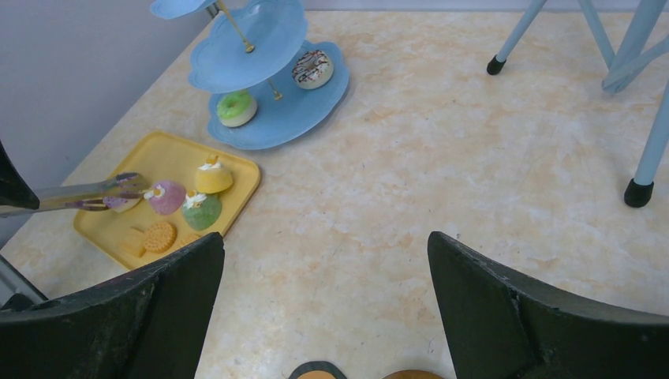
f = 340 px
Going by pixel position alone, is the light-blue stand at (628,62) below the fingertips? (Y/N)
N

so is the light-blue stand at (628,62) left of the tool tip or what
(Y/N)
N

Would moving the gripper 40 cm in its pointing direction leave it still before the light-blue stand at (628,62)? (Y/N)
N

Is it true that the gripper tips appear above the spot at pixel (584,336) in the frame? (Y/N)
Y

